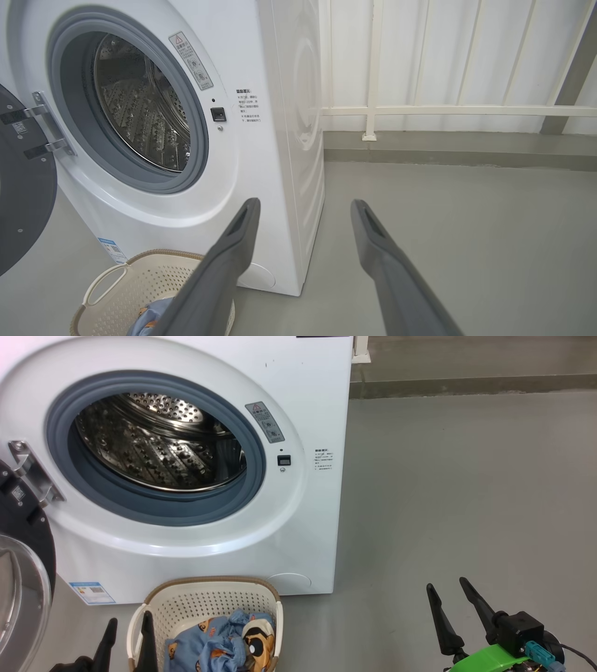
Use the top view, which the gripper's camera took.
- Along the viewing direction, how far away is the point at (334,229)?
- 28.4 inches
- How far does the basket at (137,288) sit from the point at (516,309)?
- 32.7 inches
- How far apart, point to point, are the point at (456,129) and the white railing at (420,110)?
- 10.5 inches
- Distance from camera: which is greater, the white railing at (420,110) or the basket at (137,288)?
- The white railing
- the depth at the point at (516,309)?
- 17.9 inches
